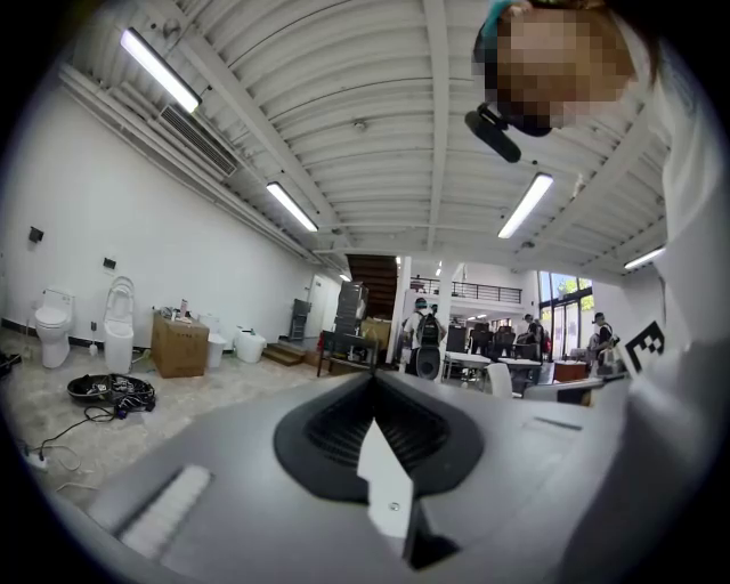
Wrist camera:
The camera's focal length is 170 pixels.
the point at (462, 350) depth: 9.9 ft
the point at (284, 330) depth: 13.2 ft
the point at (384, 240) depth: 11.3 ft
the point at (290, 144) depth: 4.9 ft
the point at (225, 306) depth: 8.2 ft
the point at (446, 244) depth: 10.5 ft
